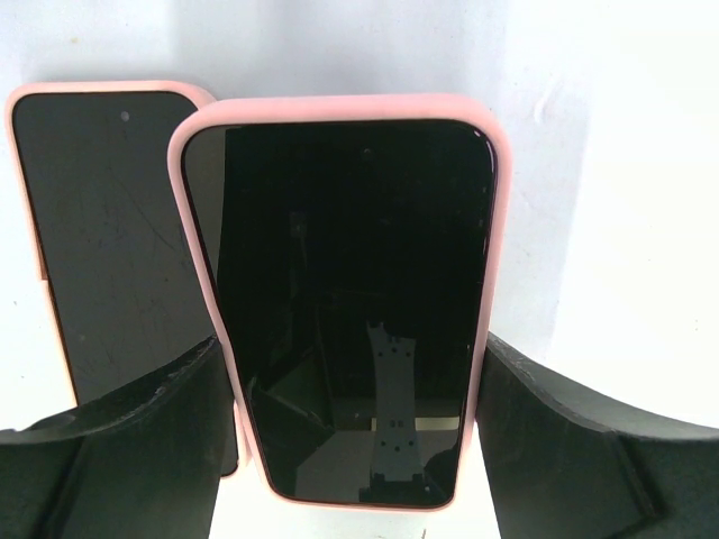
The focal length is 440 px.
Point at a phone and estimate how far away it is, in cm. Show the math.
Pixel: (348, 277)
Opposite edges: (207, 302), (490, 302)
Apparent size = 490 - 207 = 283 px
Physical size ≈ 7.4 cm
Distance from the camera = focal length * physical size / apparent size = 440 * 7.4 / 283 = 11.5 cm
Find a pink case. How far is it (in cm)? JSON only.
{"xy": [373, 107], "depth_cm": 9.1}
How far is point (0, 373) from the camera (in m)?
0.185
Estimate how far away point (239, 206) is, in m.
0.101
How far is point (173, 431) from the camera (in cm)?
8.7
